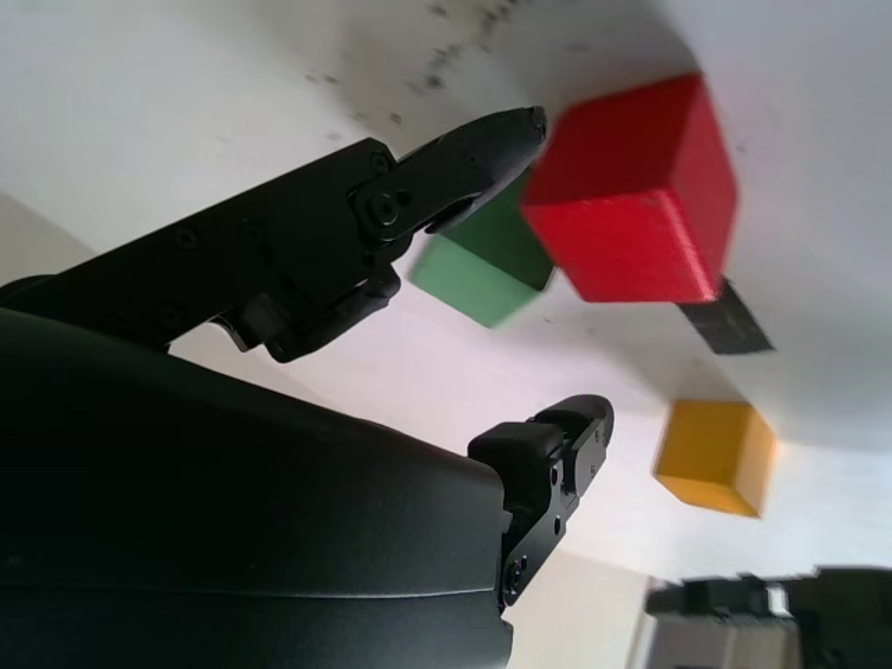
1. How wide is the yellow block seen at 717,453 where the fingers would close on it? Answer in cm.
Around 6.0 centimeters, I'd say.
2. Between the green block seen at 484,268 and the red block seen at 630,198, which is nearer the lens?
The red block is nearer the lens.
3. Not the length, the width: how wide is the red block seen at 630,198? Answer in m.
About 0.067 meters across.
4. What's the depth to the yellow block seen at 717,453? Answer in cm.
Approximately 29.8 centimeters.
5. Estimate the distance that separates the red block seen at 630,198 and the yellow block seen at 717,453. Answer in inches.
Straight line: 8.1 inches.
